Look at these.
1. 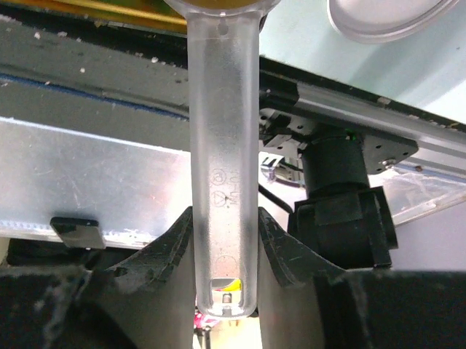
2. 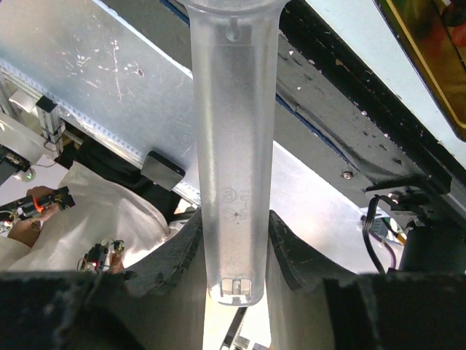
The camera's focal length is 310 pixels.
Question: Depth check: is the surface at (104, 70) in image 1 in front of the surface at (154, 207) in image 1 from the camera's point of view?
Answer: Yes.

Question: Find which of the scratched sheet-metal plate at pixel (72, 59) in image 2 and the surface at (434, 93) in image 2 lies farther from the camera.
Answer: The scratched sheet-metal plate at pixel (72, 59) in image 2 is further away.

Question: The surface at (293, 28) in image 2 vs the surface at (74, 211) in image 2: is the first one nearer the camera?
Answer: Yes.

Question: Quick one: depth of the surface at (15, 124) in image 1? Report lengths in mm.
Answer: 309 mm.

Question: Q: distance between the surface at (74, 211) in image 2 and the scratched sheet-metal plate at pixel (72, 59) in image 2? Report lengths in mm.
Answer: It's about 660 mm.

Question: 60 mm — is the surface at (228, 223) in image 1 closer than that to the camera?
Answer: No.

